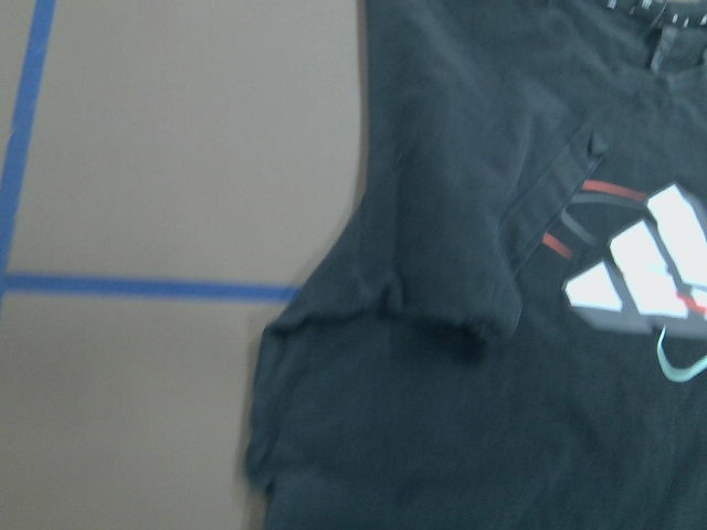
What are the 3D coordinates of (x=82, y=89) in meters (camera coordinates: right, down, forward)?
(-0.149, -0.098, 0.281)

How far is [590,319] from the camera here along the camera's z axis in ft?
1.032

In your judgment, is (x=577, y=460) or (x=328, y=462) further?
(x=577, y=460)

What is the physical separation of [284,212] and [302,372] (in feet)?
0.296

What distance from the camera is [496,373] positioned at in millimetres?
290

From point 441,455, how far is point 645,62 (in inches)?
13.71

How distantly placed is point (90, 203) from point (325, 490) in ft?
0.618

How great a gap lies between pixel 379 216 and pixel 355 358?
83 millimetres

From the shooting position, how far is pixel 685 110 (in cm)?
40.2

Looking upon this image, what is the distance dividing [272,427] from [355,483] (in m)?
0.050

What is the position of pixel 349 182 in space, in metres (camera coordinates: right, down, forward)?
(-0.003, -0.051, 0.308)

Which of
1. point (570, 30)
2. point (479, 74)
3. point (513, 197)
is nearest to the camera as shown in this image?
point (513, 197)

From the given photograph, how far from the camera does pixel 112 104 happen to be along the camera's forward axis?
0.283 m

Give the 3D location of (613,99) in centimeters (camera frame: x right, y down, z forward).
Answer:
(19.4, -12.6, 38.3)

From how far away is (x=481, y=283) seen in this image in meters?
0.296

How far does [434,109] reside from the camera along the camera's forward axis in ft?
1.092

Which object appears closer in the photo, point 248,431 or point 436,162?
point 248,431

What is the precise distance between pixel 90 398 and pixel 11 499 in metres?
0.051

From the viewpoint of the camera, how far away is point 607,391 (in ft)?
0.990

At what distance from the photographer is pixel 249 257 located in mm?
280

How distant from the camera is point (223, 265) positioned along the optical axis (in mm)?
275

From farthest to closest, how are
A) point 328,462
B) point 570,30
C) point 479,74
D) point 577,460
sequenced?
point 570,30 > point 479,74 > point 577,460 > point 328,462

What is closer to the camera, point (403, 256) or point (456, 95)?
point (403, 256)
